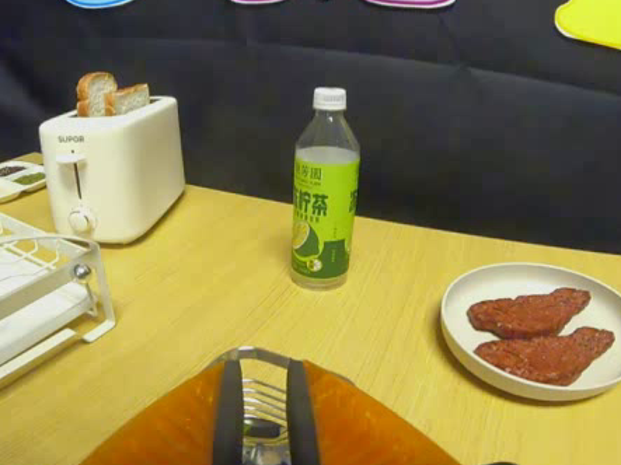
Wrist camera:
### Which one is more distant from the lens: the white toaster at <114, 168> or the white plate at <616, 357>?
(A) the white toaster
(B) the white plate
A

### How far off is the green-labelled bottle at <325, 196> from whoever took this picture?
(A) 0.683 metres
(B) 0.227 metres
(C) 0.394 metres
C

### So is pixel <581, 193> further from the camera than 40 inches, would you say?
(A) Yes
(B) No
B

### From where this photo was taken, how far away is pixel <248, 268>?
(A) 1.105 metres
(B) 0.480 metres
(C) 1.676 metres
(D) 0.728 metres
B

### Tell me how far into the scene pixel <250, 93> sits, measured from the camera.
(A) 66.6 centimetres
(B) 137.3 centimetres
A

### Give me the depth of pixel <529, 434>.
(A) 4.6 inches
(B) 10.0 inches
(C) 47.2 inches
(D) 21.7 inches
B

